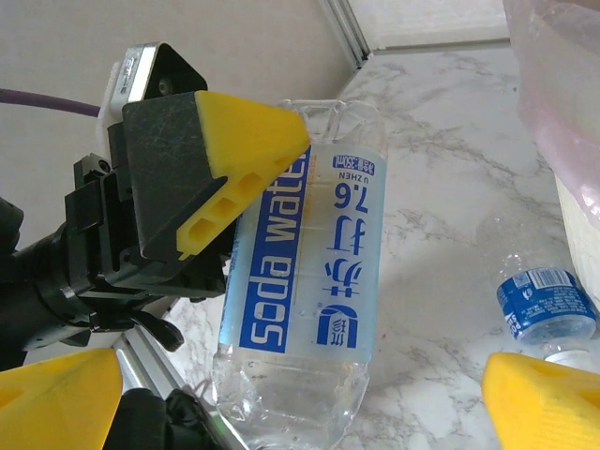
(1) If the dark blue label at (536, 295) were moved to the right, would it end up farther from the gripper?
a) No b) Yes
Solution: b
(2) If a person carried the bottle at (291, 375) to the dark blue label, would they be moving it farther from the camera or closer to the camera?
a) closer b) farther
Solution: b
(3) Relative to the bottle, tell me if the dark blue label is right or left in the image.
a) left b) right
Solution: b
